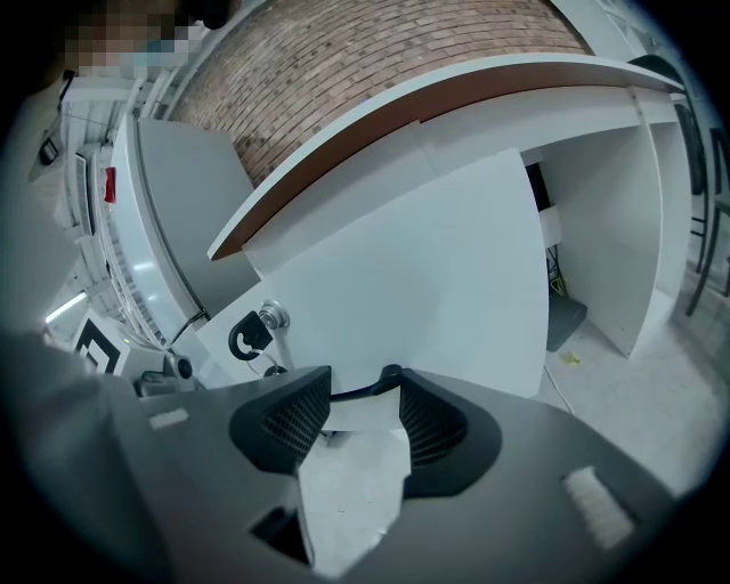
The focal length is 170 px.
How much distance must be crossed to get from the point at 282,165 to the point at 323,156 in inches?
1.59

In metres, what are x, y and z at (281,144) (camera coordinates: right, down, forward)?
(-0.399, -0.674, 0.623)

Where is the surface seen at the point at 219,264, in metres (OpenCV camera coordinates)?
(-0.464, -0.077, 0.449)

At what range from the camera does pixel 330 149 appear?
136 mm

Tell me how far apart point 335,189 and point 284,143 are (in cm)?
78.2

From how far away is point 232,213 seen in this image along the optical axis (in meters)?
0.538

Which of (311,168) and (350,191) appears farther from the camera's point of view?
(350,191)

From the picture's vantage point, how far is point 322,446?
53.6cm

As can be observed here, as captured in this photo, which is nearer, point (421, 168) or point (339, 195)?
point (421, 168)

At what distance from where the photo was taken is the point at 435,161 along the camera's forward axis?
159 mm

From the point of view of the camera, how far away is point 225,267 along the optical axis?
46.4 centimetres

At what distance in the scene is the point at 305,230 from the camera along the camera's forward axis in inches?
8.69

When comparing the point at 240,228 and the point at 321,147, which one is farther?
the point at 240,228

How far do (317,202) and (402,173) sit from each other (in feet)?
0.350

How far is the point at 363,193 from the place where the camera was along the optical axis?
7.37 inches

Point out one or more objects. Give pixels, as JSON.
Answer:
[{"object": "panel", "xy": [434, 285]}]

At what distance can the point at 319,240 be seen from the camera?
223mm

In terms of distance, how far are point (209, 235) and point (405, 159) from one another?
0.614 m
